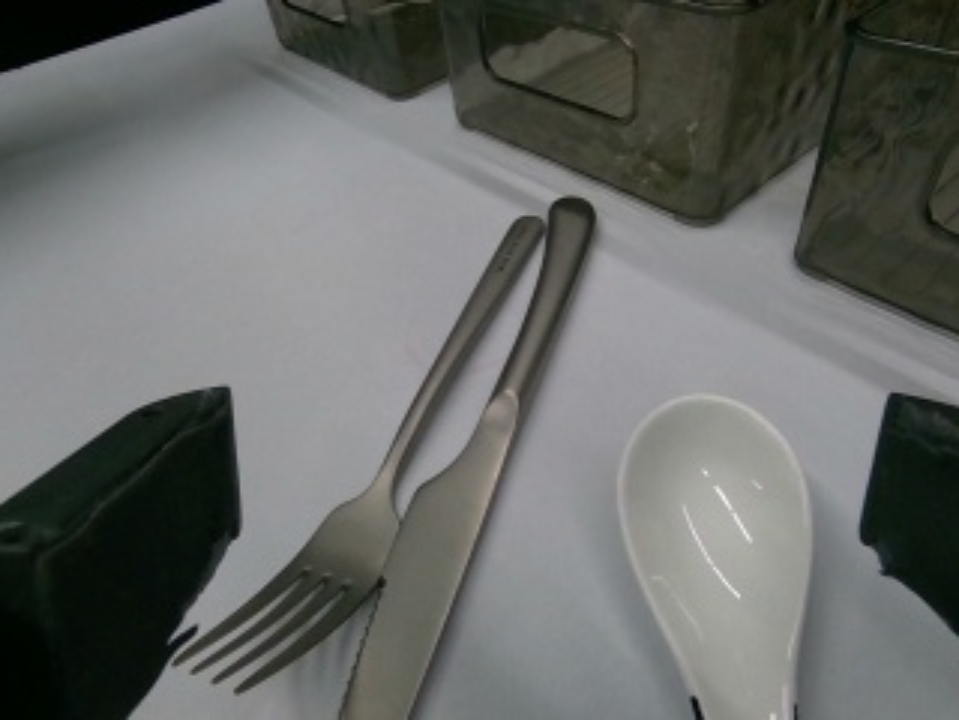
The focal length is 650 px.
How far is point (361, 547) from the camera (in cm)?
16.3
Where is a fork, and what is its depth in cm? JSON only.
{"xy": [325, 583], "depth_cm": 15.8}
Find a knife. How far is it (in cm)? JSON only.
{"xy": [442, 529], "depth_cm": 16.4}
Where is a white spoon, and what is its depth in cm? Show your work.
Position in the image: (714, 493)
Opposite edges: (633, 558), (810, 558)
Span in pixels = 810 - 633 = 177 px
Real span ~ 3.7 cm
Distance from the camera = focal length * real span / span in pixels = 650 * 3.7 / 177 = 13.6 cm
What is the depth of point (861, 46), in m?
0.166
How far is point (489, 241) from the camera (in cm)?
25.0
